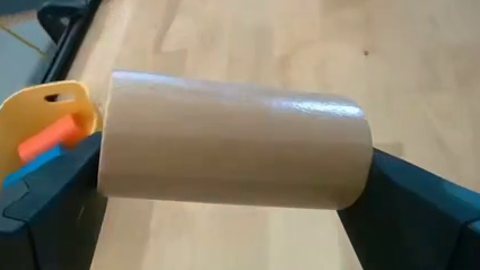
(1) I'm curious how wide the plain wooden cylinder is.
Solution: About 1.1 in.
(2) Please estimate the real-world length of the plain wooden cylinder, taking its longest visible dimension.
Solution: About 2.4 in.
